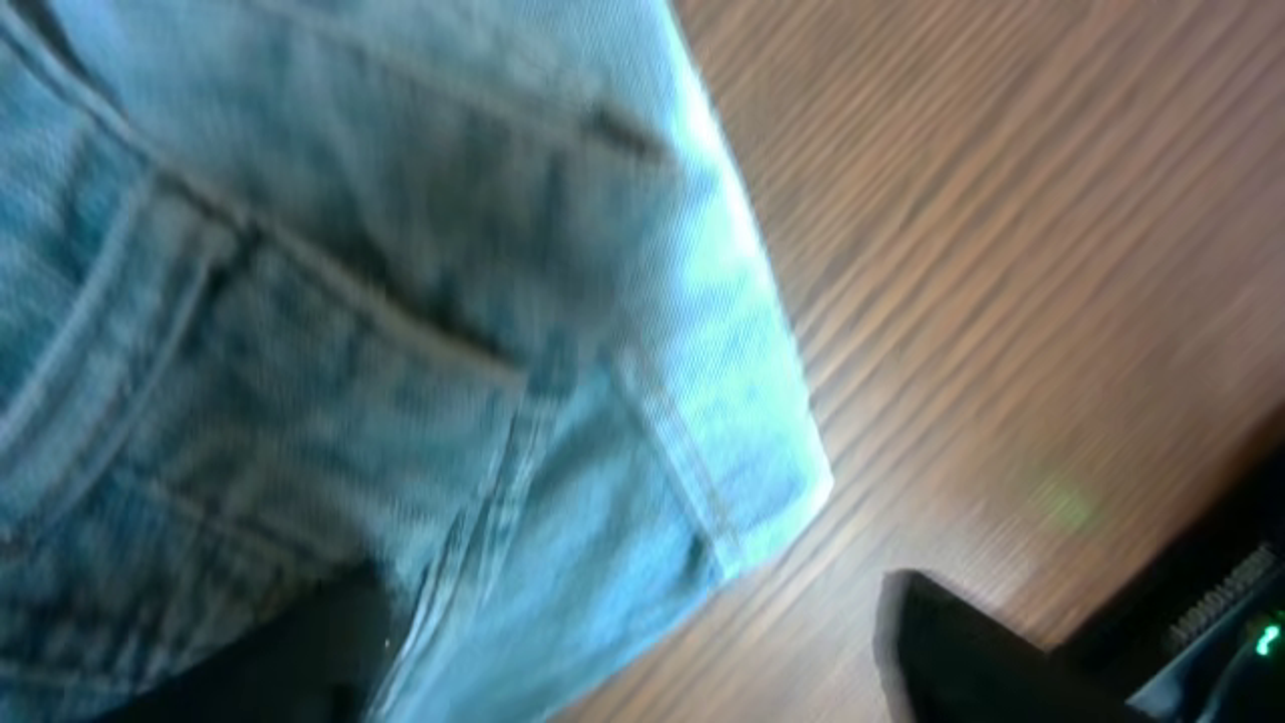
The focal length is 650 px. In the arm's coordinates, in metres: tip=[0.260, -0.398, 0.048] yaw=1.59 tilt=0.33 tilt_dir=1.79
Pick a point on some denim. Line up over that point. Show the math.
Denim: pixel (398, 344)
Spot straight below the gripper: (561, 424)
Offset right in the picture: about -0.031 m
Offset up in the picture: about 0.023 m
Picture right, in the arm's axes = (cos(yaw), sin(yaw)) = (cos(1.59), sin(1.59)) = (-0.019, 1.000)
Picture up, in the arm's axes = (-sin(yaw), cos(yaw)) = (-1.000, -0.019)
Move = offset right * picture right + offset up * picture up = -0.031 * (-0.019, 1.000) + 0.023 * (-1.000, -0.019) = (-0.022, -0.031) m
Goal = tip + move = (0.260, -0.398) + (-0.022, -0.031) = (0.238, -0.429) m
Distance to move = sqrt((-0.022)^2 + (-0.031)^2) = 0.038 m
Lined up before the move (within 0.02 m)? 0.038 >= 0.02, so no
